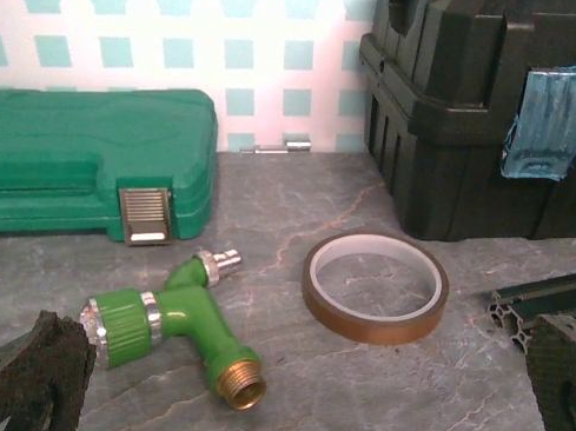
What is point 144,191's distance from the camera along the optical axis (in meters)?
0.314

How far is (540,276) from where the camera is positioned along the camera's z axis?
31.6cm

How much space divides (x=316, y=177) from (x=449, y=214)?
140mm

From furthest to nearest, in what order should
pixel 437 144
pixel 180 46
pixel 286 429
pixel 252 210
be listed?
pixel 180 46 > pixel 252 210 > pixel 437 144 > pixel 286 429

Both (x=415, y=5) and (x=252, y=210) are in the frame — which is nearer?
(x=415, y=5)

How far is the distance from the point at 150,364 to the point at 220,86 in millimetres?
310

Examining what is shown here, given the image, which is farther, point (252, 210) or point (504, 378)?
point (252, 210)

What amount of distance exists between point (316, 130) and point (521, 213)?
0.243 metres

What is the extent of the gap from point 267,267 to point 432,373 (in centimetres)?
12.7

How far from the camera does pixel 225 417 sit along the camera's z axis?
0.228m

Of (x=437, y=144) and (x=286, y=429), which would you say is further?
(x=437, y=144)

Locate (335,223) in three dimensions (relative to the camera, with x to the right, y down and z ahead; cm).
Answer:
(4.0, 0.7, 36.9)

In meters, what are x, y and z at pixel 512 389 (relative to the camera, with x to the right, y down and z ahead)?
(0.120, 0.092, 0.240)

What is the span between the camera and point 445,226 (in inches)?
13.29

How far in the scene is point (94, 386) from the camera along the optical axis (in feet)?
0.797

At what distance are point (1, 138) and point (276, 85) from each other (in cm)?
25.0

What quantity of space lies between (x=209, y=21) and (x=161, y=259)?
247 mm

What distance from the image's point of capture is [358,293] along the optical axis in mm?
300

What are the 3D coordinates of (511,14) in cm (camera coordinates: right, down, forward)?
(12.6, -11.2, 25.0)

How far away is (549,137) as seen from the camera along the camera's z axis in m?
0.279

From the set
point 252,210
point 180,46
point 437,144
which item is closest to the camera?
point 437,144

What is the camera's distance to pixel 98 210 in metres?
0.322

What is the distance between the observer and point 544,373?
8.9 cm
